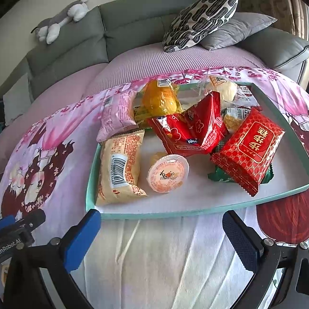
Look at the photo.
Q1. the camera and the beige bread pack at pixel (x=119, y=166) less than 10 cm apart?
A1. no

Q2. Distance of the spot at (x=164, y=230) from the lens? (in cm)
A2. about 14.4 cm

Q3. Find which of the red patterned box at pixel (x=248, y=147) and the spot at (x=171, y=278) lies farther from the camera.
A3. the red patterned box at pixel (x=248, y=147)

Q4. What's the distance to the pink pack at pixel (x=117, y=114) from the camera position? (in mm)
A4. about 192 mm

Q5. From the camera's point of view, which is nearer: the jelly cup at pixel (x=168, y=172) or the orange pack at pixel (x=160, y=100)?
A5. the jelly cup

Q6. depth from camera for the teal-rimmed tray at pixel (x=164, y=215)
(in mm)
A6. about 148 mm

